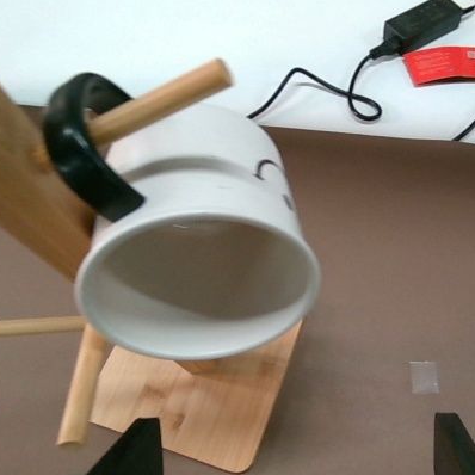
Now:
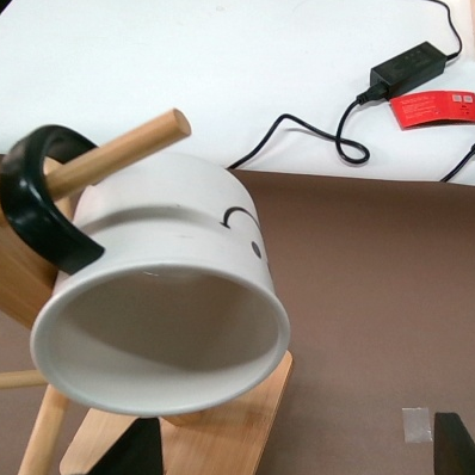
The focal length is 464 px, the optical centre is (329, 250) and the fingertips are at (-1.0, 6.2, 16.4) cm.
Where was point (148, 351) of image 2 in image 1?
[179, 300]
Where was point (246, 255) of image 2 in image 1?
[280, 207]
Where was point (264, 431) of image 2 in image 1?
[277, 380]
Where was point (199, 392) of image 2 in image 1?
[228, 339]
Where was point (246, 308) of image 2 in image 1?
[277, 259]
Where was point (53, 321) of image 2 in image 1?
[98, 268]
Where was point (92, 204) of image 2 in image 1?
[127, 154]
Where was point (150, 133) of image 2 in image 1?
[193, 83]
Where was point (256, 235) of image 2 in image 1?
[285, 188]
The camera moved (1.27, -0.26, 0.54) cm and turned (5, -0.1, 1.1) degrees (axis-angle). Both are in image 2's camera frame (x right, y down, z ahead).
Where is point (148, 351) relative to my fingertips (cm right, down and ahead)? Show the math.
Match in image 1: (179, 300)
Lens distortion: small
With the camera's turn undone = (179, 300) rotated by (-5, 0.1, -1.1) degrees = (179, 344)
Shift in x = 179 - 148 = 31 px
Pixels from centre = 179 - 329 = -150 px
Depth = (focal length × move right - pixels from centre × move ahead) / shift = (464 × 1.27 - (-150) × 0.54) / 31 = (589.28 - (-81)) / 31 = 670.28 / 31 = 21.6 cm
Right of the camera = (x - centre x) × depth / focal length = (148 - 329) × 21.6 / 464 = -8.4 cm
Down from the camera = (y - centre y) × depth / focal length = (351 - 250) × 21.6 / 464 = 4.7 cm
Offset = (right, down, depth) - fingertips = (-8.4, 4.7, 21.6) - (-1.0, 6.2, 16.4) = (-7.4, -1.5, 5.2) cm
If I closed now, would that point be between the fingertips? no
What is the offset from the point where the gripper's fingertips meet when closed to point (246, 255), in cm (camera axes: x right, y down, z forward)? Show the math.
Match in image 1: (280, 207)
Lens distortion: small
With the camera's turn undone = (280, 207) rotated by (-5, 0.1, -1.1) degrees = (281, 249)
Shift in x = 281 - 246 = 35 px
Pixels from centre = 281 - 329 = -48 px
Depth = (focal length × move right - pixels from centre × move ahead) / shift = (464 × 1.27 - (-48) × 0.54) / 35 = (589.28 - (-25.92)) / 35 = 615.2 / 35 = 17.6 cm
Right of the camera = (x - centre x) × depth / focal length = (246 - 329) × 17.6 / 464 = -3.1 cm
Down from the camera = (y - centre y) × depth / focal length = (255 - 250) × 17.6 / 464 = 0.2 cm
Offset = (right, down, depth) - fingertips = (-3.1, 0.2, 17.6) - (-1.0, 6.2, 16.4) = (-2.1, -6.0, 1.2) cm
If I closed now, would that point be between the fingertips? no
